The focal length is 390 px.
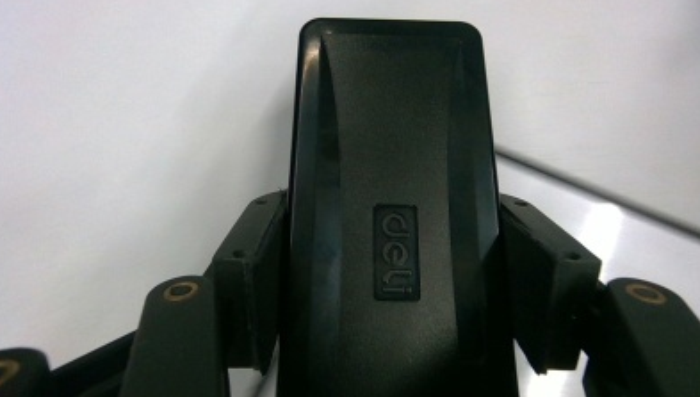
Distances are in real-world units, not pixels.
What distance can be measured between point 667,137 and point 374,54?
10.7 cm

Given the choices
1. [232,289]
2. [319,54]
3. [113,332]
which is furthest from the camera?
[113,332]

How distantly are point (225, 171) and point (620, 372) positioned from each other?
0.123m

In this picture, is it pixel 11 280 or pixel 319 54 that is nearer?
pixel 319 54

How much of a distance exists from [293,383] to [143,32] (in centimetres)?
15.4

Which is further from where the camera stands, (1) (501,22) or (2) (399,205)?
(1) (501,22)

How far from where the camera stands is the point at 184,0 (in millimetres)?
161

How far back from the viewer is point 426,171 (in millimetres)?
83

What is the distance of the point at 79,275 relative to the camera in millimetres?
132

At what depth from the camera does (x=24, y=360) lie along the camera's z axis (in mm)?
52

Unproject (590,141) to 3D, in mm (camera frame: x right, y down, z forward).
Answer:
(81, -19, 128)

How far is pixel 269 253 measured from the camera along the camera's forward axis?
0.240 ft

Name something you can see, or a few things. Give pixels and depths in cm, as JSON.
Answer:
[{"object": "black whiteboard eraser", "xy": [389, 214], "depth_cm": 8.0}]

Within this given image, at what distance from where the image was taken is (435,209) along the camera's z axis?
80 mm

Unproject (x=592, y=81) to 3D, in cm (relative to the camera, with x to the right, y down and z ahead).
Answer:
(8.5, -4.1, 13.4)

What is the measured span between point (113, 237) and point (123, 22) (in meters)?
0.092

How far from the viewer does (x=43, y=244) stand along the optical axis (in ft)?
0.449

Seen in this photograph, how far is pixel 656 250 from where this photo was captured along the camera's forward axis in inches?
4.46
